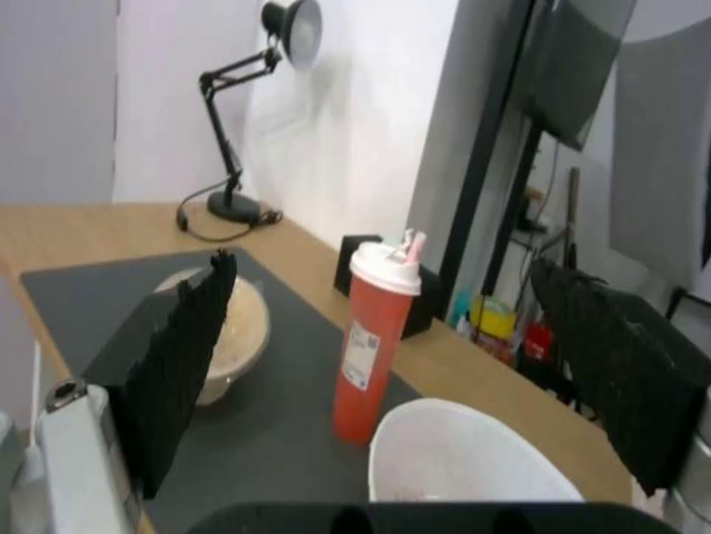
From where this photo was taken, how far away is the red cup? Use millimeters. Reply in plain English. The camera is 422mm from the red cup.
